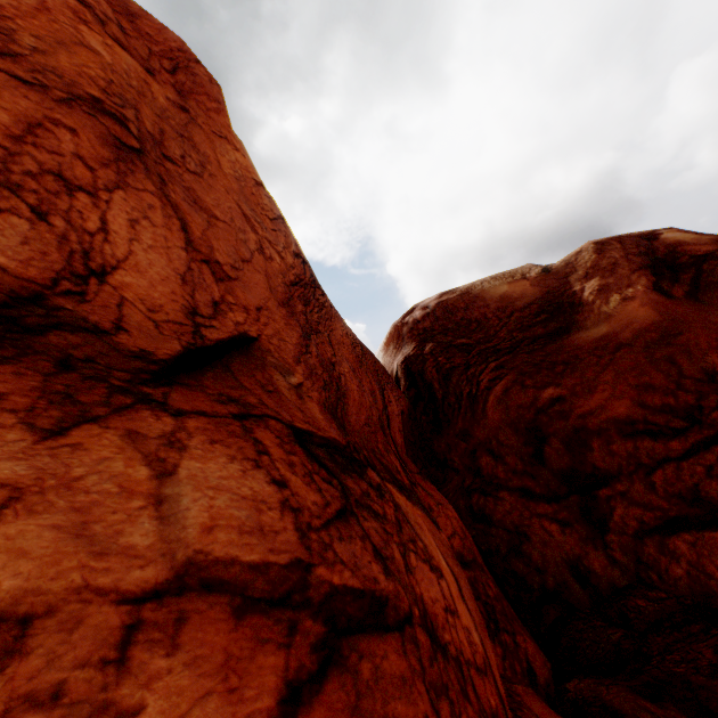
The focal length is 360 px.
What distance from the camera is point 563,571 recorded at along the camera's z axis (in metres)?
9.14

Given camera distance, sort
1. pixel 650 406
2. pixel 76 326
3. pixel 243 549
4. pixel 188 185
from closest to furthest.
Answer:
pixel 243 549, pixel 76 326, pixel 188 185, pixel 650 406

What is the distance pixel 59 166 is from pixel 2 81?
3.81 ft

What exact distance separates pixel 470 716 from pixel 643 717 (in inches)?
183

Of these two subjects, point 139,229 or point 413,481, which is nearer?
point 139,229

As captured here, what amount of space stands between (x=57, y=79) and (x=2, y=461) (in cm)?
546

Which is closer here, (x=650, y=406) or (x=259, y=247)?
(x=259, y=247)

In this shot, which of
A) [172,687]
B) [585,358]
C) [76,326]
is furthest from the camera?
[585,358]

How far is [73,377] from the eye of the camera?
10.4 feet

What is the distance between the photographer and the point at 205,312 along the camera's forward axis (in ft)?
17.8

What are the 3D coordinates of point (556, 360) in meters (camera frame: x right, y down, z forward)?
(5.60, 0.05, 10.31)

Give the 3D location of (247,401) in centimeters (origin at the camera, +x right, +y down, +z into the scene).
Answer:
(-131, 51, 432)

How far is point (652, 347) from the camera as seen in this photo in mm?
9133

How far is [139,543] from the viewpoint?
2159 millimetres

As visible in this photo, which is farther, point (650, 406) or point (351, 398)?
point (650, 406)

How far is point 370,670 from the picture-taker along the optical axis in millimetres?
2392

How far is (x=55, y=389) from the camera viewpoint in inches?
116

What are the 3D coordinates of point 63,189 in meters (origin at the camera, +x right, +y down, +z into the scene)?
(-3.40, -1.94, 4.20)

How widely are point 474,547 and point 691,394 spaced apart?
5864mm

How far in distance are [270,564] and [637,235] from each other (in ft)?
45.6

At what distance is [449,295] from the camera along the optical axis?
563 inches

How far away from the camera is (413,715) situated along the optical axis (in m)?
2.40

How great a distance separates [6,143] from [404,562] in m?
6.10
